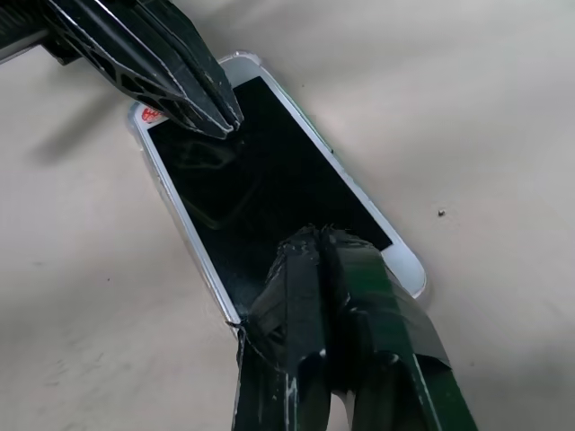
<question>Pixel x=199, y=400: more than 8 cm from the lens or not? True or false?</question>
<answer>true</answer>
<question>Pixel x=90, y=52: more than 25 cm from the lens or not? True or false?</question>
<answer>false</answer>
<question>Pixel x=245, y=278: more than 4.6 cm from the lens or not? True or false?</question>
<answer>true</answer>
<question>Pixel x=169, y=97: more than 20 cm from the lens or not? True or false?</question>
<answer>false</answer>
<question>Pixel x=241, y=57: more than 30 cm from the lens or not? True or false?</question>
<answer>false</answer>
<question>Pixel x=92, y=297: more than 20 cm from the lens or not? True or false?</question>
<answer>false</answer>
